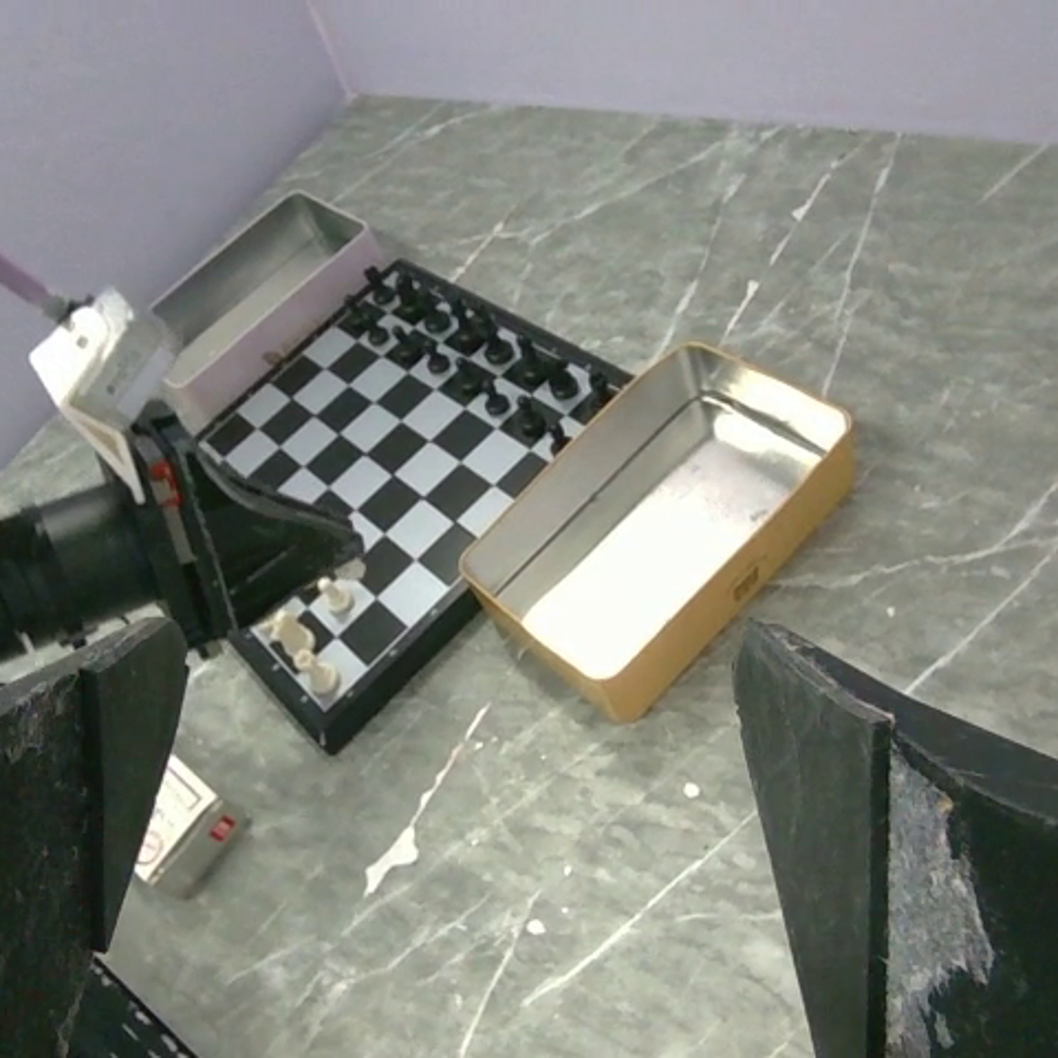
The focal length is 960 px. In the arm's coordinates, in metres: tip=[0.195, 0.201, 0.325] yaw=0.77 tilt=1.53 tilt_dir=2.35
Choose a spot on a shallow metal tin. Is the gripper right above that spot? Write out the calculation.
Shallow metal tin: at (660, 519)
Where the gripper would land: (727, 1026)
Error right in the picture: about 0.001 m
Error up in the picture: about 0.254 m
Picture right, in the arm's axes = (cos(yaw), sin(yaw)) = (cos(0.77), sin(0.77)) = (0.718, 0.696)
Picture up, in the arm's axes = (-sin(yaw), cos(yaw)) = (-0.696, 0.718)
Move = error right * picture right + error up * picture up = 0.001 * (0.718, 0.696) + 0.254 * (-0.696, 0.718) = (-0.176, 0.183) m
Target = tip + move = (0.195, 0.201) + (-0.176, 0.183) = (0.019, 0.384) m
Distance to move = sqrt((-0.176)^2 + 0.183^2) = 0.254 m
Lined up (within 0.02 m)? 0.254 >= 0.02, so no
